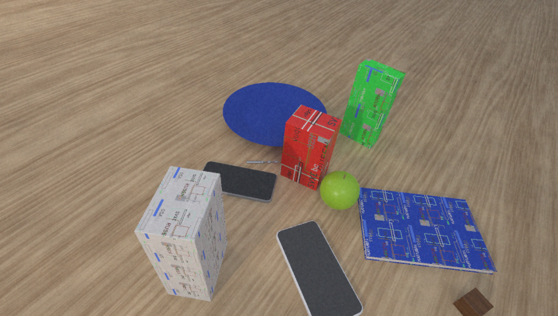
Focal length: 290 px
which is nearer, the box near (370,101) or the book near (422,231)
the book
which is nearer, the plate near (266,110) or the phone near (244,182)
the phone
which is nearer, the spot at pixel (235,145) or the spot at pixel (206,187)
the spot at pixel (206,187)
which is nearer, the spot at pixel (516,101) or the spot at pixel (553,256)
the spot at pixel (553,256)
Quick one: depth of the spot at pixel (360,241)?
49.0 centimeters
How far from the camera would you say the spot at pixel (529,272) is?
47.3 centimeters
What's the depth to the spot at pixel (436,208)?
53.6 centimeters
